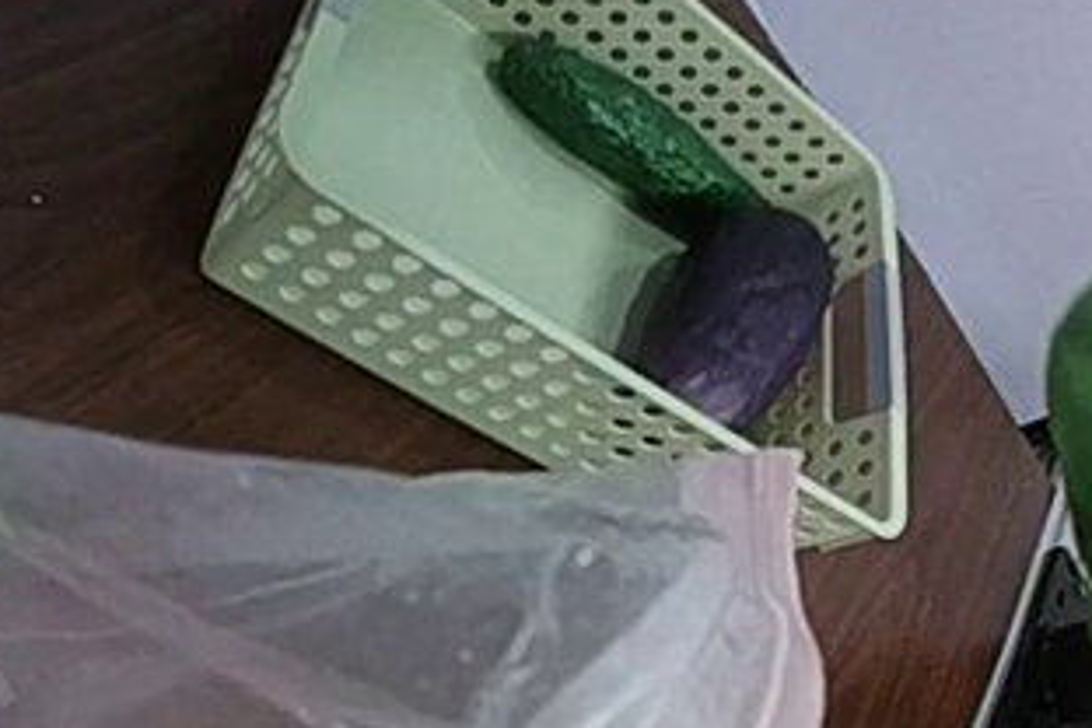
Depth estimate for the cucumber at (603, 117), please. 20.3 inches.
how wide the cucumber at (603, 117) is? 1.6 inches.
What is the real-world size of the cucumber at (603, 117) at its longest? 4.8 inches.
